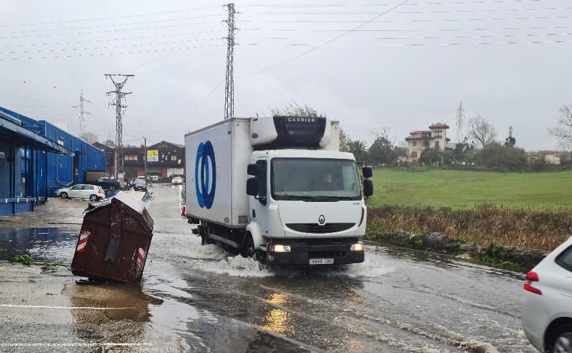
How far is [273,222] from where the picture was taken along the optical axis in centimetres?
1112

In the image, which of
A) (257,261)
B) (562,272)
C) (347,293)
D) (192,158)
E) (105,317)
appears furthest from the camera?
(192,158)

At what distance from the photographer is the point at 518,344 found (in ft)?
22.8

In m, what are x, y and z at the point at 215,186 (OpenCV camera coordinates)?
(-1.69, 0.23, 13.72)

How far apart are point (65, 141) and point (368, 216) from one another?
39.8 metres

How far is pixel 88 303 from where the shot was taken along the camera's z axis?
8647mm

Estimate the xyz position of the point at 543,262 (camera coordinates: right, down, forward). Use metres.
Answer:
(2.55, 0.86, 5.81)

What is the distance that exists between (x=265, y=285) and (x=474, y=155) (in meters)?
49.7

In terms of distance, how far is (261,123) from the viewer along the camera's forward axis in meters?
12.4

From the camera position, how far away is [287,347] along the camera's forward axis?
6.64 m

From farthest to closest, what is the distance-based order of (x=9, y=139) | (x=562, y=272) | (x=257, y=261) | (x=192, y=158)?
(x=9, y=139), (x=192, y=158), (x=257, y=261), (x=562, y=272)

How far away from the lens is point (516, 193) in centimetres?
3163

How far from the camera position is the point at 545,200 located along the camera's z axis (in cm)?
2714

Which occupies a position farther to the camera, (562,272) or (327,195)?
(327,195)

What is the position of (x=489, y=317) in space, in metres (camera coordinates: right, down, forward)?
(2.95, 2.05, 8.48)

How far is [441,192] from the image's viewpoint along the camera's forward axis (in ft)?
113

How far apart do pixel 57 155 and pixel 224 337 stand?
2026 inches

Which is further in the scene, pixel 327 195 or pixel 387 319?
pixel 327 195

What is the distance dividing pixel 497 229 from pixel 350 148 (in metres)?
12.4

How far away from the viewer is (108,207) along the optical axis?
33.4ft

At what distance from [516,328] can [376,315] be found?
1882mm

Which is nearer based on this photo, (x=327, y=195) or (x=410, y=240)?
(x=327, y=195)

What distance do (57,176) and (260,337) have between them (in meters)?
51.0
